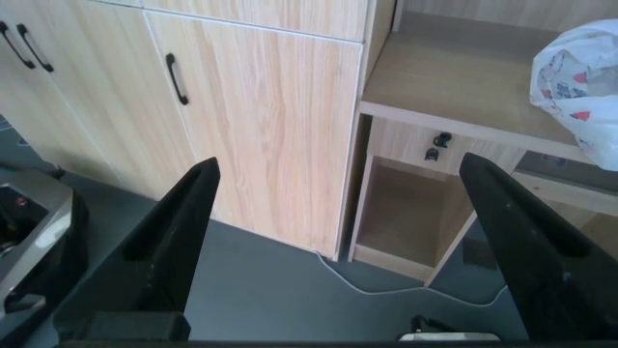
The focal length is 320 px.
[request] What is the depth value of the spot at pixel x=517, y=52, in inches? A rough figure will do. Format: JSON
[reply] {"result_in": 29}
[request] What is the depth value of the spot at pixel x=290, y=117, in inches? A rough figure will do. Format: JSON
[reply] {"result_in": 28}
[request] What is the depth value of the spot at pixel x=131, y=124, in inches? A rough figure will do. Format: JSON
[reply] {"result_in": 36}
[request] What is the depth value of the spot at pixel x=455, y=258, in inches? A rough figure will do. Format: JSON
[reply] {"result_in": 45}
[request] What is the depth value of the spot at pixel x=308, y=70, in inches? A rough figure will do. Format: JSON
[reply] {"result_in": 24}
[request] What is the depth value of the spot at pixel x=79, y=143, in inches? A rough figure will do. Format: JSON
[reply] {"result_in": 44}
